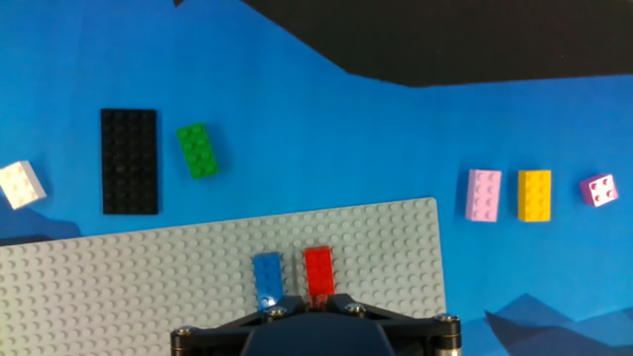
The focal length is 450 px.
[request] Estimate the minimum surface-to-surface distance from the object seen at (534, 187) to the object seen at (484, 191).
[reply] 0.6 inches
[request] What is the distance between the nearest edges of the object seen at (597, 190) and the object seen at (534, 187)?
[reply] 1.0 inches
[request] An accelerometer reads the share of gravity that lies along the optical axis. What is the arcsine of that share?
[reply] 85°
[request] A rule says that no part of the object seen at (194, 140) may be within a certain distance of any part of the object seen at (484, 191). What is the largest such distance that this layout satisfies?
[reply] 6.2 inches
